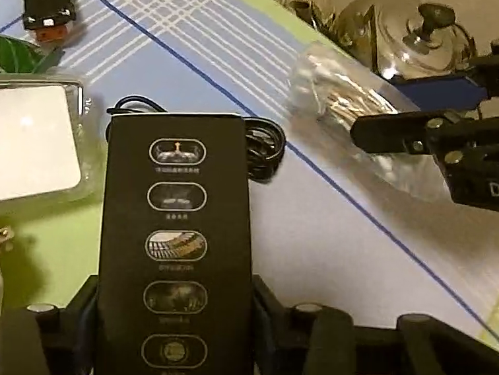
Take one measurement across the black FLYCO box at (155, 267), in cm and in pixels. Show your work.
True size: about 4.0 cm
Edge pixels: (99, 267), (251, 267)
Size in pixels = 251 - 99 = 152 px
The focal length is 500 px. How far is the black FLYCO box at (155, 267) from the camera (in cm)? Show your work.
Distance from the camera = focal length * true size / size in pixels = 500 * 4.0 / 152 = 13.2 cm
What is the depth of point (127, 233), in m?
0.131
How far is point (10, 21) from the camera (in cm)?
30.4
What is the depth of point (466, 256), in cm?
25.8
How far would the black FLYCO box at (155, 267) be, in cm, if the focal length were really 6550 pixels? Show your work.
Distance from the camera = focal length * true size / size in pixels = 6550 * 4.0 / 152 = 172.4 cm
